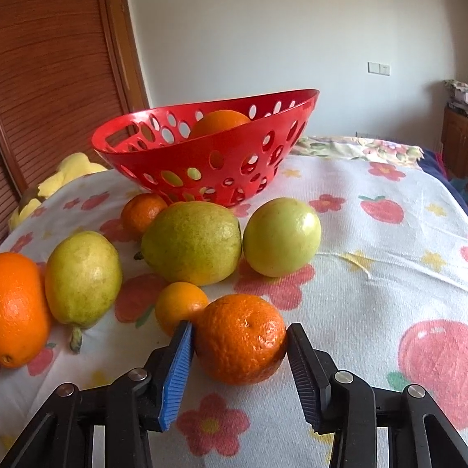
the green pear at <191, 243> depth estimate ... 144 millimetres
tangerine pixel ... <243, 339>
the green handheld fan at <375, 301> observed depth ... not found
